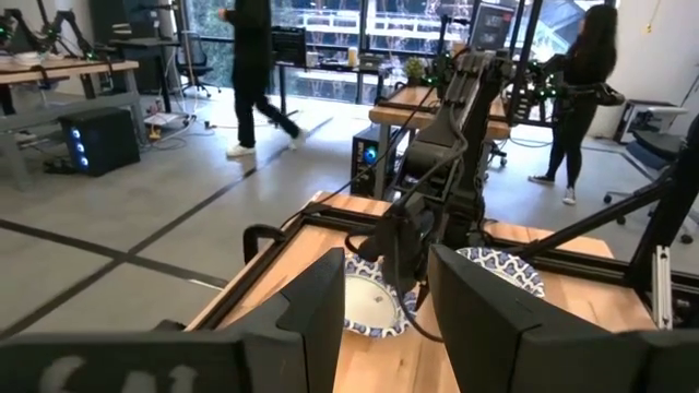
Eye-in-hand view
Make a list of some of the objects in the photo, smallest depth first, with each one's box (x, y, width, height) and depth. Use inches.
wooden workbench: [190, 195, 464, 198], 21.1 in
wooden workbench: [369, 86, 141, 54], 72.5 in
black office chair: [604, 131, 95, 114], 98.2 in
wooden workbench: [0, 59, 139, 25], 98.9 in
black computer tower: [351, 124, 45, 74], 108.9 in
green potted plant: [404, 57, 21, 29], 111.2 in
black computer tower: [60, 108, 80, 69], 123.7 in
black monitor: [272, 26, 35, 42], 168.1 in
black office chair: [176, 32, 45, 65], 199.6 in

